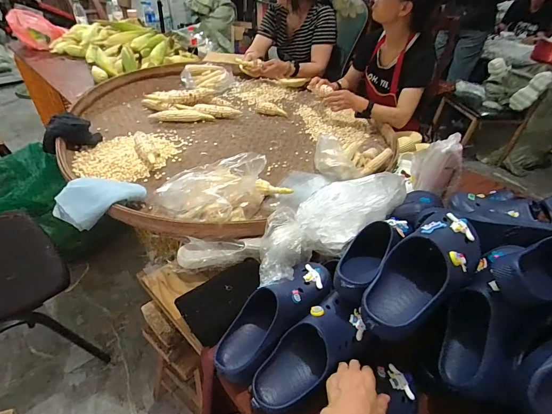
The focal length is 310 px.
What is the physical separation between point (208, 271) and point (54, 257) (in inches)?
25.05

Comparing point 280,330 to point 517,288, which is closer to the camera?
point 517,288

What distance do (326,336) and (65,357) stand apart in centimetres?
120.1

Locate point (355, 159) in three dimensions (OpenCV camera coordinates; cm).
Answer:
(27.5, -16.2, 107.6)

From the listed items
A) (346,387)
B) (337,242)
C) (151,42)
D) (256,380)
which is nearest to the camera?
(346,387)

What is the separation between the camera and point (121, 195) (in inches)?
31.80

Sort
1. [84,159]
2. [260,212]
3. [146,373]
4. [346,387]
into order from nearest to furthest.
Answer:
1. [346,387]
2. [260,212]
3. [84,159]
4. [146,373]

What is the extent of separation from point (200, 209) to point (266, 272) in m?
0.265

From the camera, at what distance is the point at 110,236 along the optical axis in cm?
169.3

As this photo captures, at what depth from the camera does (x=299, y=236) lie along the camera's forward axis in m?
0.685

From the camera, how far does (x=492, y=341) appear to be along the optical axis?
51.6 centimetres

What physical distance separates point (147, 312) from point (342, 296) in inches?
17.42

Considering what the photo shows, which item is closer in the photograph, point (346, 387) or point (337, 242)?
point (346, 387)

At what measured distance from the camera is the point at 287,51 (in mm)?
1894

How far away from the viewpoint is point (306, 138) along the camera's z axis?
1301 mm

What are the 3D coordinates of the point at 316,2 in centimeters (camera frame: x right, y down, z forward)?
(21.5, -108.9, 166.4)

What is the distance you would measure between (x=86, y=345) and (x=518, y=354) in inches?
50.24

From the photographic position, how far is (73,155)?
41.22 inches

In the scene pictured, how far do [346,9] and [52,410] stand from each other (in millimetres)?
2656

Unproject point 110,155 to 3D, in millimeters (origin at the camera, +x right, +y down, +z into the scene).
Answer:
(-552, -172, 1047)

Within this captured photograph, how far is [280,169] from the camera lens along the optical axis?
3.625ft

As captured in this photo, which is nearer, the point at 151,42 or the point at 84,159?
the point at 84,159

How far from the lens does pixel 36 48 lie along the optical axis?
2.031 meters
